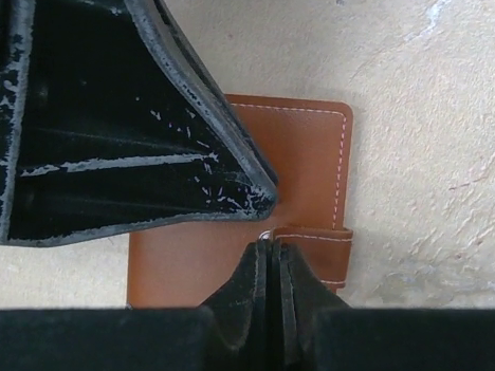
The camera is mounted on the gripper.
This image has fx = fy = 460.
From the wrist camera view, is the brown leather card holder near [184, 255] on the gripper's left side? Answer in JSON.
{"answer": true}
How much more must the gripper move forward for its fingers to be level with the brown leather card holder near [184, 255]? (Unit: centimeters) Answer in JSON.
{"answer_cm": 1.3}
